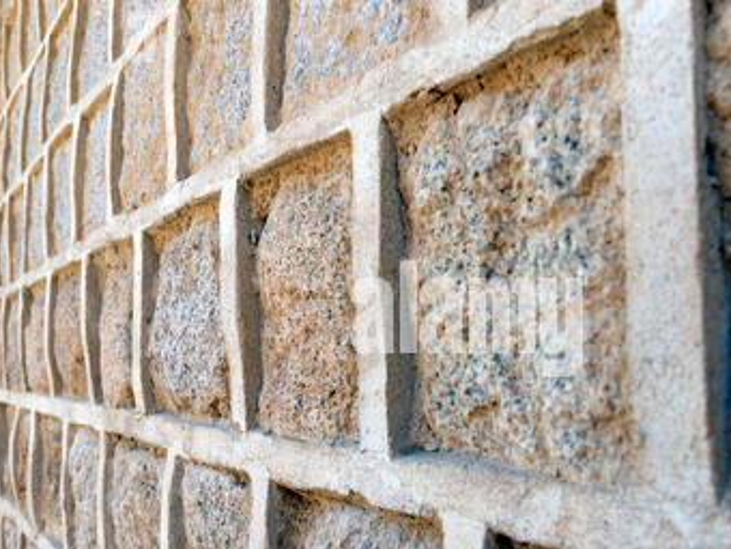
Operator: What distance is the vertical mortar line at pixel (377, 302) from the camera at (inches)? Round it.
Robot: 17
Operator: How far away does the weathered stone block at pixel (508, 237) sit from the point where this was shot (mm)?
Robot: 383
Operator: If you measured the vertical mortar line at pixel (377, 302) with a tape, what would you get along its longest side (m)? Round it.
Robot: 0.18
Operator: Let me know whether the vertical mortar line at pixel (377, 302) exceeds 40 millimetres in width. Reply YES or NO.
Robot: NO.
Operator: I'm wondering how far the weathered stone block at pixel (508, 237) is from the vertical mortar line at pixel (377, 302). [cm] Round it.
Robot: 9
